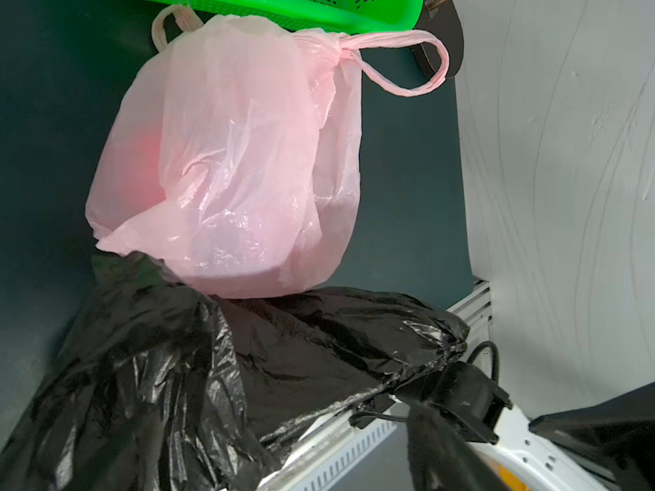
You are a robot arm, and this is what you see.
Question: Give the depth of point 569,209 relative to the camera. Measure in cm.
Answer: 60.4 cm, roughly.

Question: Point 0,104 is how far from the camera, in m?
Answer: It's roughly 0.223 m from the lens.

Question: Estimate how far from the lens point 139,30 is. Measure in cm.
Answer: It's 28.3 cm away.

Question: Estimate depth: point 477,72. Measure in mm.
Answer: About 645 mm.

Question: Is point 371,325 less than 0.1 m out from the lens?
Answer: nope

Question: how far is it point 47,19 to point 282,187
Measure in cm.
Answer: 23.1 cm

